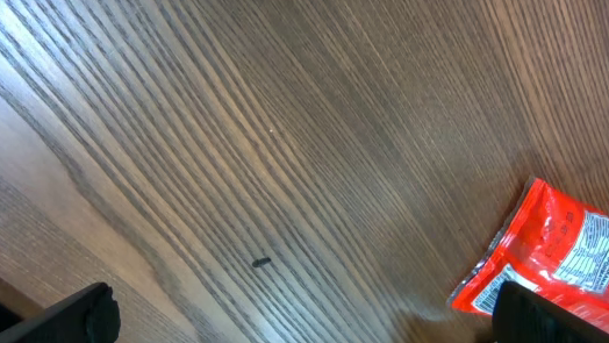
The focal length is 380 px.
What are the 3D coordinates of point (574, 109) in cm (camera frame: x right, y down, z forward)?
(15.5, -3.5, 21.3)

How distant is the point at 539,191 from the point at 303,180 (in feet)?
0.48

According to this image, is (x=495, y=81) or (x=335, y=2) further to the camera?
(x=495, y=81)

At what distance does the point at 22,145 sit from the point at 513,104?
0.901 feet

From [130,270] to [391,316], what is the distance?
0.19 m

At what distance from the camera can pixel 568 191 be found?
0.24 meters

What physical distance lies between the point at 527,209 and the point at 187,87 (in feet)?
0.71

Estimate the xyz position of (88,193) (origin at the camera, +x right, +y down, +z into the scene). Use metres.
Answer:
(-0.128, 0.013, 0.223)

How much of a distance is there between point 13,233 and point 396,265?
246mm

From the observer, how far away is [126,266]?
24.8 centimetres

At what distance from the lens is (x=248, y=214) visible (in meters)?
0.23

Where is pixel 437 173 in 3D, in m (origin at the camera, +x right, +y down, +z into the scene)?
(0.080, 0.001, 0.227)

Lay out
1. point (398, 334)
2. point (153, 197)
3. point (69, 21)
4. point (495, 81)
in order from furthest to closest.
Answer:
1. point (398, 334)
2. point (153, 197)
3. point (495, 81)
4. point (69, 21)

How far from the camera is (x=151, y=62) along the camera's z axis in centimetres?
19.2

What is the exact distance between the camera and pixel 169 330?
27.6cm

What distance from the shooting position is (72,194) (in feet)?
0.73

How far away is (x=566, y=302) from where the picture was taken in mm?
262

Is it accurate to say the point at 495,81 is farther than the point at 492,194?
No

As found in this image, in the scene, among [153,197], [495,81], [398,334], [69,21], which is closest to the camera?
[69,21]

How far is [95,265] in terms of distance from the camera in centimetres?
24.7

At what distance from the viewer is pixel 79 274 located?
0.25 meters

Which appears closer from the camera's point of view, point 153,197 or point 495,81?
point 495,81

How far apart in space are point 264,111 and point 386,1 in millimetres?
83
